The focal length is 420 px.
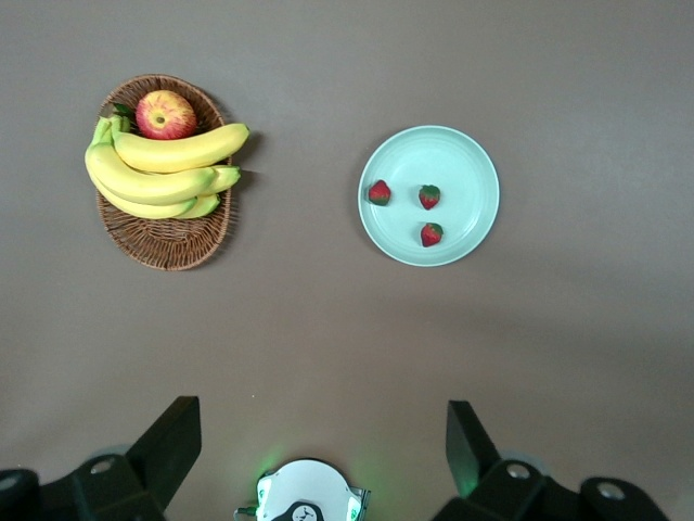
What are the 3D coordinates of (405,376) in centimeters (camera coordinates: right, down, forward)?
(9.0, 18.3, 69.2)

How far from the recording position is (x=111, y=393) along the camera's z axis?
0.743m

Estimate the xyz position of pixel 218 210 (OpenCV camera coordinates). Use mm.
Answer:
(-197, -82, 625)

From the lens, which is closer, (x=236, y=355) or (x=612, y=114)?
(x=612, y=114)

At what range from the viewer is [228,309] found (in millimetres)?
689

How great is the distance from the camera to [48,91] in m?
0.625

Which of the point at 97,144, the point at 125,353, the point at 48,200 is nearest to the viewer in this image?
the point at 97,144

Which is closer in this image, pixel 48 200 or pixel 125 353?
pixel 48 200

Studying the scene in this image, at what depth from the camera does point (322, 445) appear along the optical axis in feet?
2.417

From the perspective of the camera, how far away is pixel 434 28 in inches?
22.36

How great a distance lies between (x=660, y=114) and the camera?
572 mm

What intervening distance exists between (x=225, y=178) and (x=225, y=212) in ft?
0.191

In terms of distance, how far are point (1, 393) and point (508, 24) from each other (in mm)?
1030

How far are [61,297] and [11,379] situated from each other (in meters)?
0.196

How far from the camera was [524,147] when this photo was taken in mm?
594

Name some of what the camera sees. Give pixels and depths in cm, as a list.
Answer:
- plate (466, 157): 59.4 cm
- basket (164, 238): 65.8 cm

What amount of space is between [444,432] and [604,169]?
0.481 m

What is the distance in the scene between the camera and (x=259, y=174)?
2.074 feet
